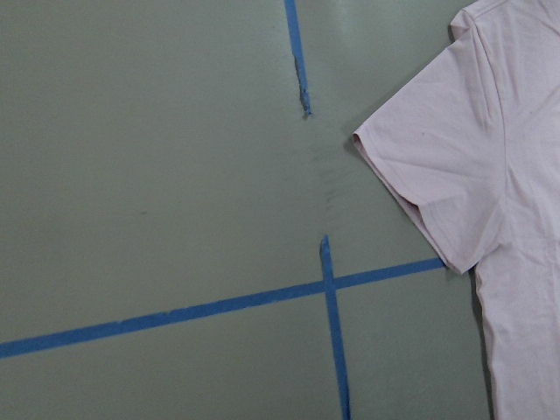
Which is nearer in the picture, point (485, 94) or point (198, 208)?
point (198, 208)

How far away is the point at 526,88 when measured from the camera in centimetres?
44.1

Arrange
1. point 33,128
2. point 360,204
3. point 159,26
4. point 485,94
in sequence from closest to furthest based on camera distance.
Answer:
point 33,128, point 159,26, point 360,204, point 485,94

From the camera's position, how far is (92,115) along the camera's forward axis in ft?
1.002

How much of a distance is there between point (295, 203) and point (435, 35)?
0.234 meters

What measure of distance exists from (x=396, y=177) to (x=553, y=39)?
27.7 cm

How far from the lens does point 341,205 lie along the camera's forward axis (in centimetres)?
36.1

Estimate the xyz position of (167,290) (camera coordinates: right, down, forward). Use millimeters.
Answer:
(-86, 60, 310)

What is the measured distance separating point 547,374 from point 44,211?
485 millimetres

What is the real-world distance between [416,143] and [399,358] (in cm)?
19.9

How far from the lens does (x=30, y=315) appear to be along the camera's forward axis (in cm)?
28.1

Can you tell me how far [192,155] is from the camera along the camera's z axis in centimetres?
32.5

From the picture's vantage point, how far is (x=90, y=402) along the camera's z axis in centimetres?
28.7

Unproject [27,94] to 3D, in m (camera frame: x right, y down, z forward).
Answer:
(-0.183, -0.085, 0.293)

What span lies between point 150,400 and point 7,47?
27.7cm

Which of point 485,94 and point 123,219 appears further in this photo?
point 485,94

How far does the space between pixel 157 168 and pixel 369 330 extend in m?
0.226

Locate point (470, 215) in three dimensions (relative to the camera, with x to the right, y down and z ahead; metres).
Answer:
(0.186, 0.003, 0.398)

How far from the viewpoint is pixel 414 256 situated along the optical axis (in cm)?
37.8

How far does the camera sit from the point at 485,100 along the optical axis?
42.1 cm

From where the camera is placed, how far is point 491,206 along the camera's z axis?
40.6cm

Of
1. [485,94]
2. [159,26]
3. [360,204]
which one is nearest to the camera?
[159,26]
